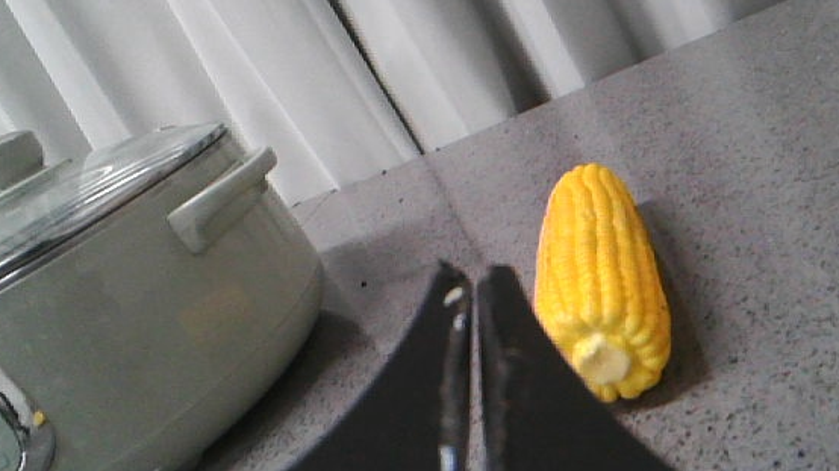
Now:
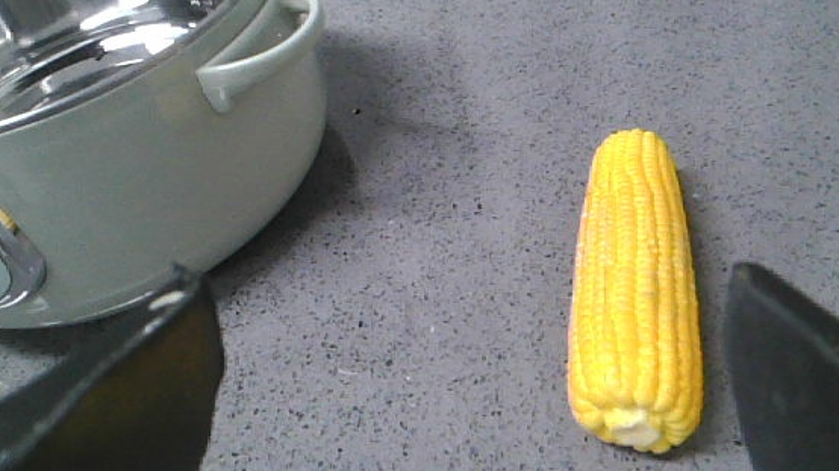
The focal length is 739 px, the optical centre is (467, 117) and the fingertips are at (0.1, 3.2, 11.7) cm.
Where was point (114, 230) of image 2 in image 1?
[112, 387]
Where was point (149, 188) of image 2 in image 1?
[139, 335]
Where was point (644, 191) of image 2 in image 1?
[581, 191]
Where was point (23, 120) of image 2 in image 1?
[12, 277]
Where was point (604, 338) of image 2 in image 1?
[549, 287]
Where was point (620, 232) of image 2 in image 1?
[560, 220]
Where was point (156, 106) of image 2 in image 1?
[132, 250]
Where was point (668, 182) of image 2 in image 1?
[607, 182]
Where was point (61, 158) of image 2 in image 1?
[52, 311]
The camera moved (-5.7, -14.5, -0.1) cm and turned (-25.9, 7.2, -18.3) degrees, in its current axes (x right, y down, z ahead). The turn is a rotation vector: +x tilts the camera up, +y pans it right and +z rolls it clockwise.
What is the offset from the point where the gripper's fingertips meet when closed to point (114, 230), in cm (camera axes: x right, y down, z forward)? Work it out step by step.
Same point in image 1: (112, 387)
Lens distortion: small
With the camera's turn undone = (112, 387) rotated by (25.9, -7.2, 18.3) degrees = (-16, -92)
Disparity in y = -92 - 230 = -322 px
Pixels from centre = -92 - 117 = -209 px
Depth = (focal length · move down - pixels from centre · move ahead) / disparity = (739 · (-14.5) - (-209) · (-0.1)) / (-322) = (-10715.5 - 20.9) / (-322) = -10736.4 / (-322) = 33.3 cm
Right of the camera ≈ -15.7 cm
Down from the camera ≈ 5.0 cm
Offset = (right, down, depth) - fingertips = (-15.7, 5.0, 33.3) - (0.1, 3.2, 11.7) = (-15.8, 1.8, 21.6) cm
Between the fingers? no
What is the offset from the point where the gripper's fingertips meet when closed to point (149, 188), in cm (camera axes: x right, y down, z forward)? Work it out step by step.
Same point in image 1: (139, 335)
Lens distortion: small
With the camera's turn undone = (139, 335) rotated by (25.9, -7.2, 18.3) degrees = (18, -136)
Disparity in y = -136 - 188 = -324 px
Pixels from centre = -136 - 117 = -253 px
Depth = (focal length · move down - pixels from centre · move ahead) / disparity = (739 · (-14.5) - (-253) · (-0.1)) / (-324) = (-10715.5 - 25.3) / (-324) = -10740.8 / (-324) = 33.2 cm
Right of the camera = (x - centre x) · depth / focal length = (149 - 467) · 33.2 / 739 = -14.3 cm
Down from the camera = (y - centre y) · depth / focal length = (188 - 117) · 33.2 / 739 = 3.2 cm
Offset = (right, down, depth) - fingertips = (-14.3, 3.2, 33.2) - (0.1, 3.2, 11.7) = (-14.4, 0.0, 21.5) cm
Between the fingers? no
